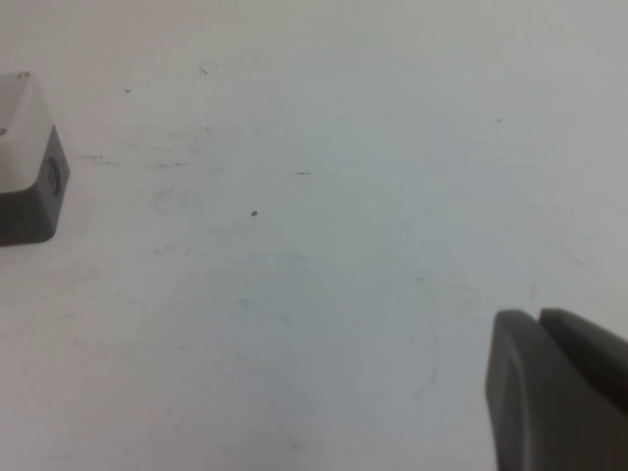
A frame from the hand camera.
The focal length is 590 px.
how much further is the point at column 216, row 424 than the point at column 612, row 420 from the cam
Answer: approx. 16.7cm
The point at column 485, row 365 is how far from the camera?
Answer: approx. 25.4cm
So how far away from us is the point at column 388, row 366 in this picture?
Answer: approx. 25.6cm
